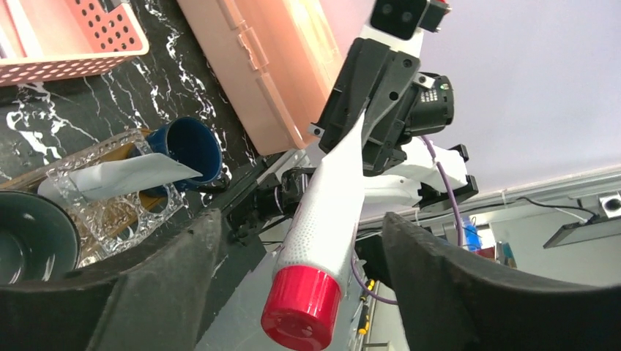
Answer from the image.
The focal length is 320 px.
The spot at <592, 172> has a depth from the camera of 68.6 centimetres.
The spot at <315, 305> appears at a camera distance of 11.0 centimetres.
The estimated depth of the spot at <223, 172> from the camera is 59.4 centimetres.
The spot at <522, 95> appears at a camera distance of 66.6 centimetres.
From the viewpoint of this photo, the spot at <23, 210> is 24.1 centimetres away.
